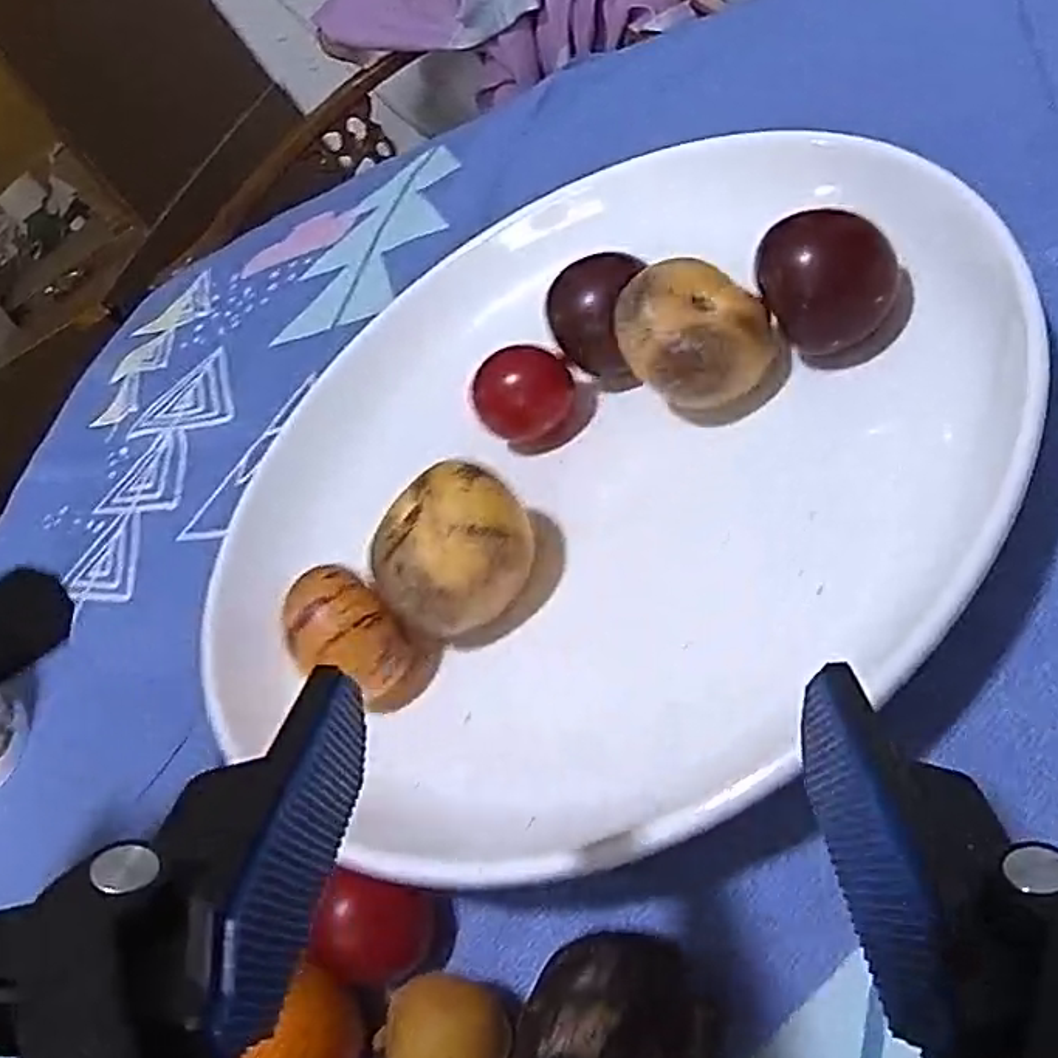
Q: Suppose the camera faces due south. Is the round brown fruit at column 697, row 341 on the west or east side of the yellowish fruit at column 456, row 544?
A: west
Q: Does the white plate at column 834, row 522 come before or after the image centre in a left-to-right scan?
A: after
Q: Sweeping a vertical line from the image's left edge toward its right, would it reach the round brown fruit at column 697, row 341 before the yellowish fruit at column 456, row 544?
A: no
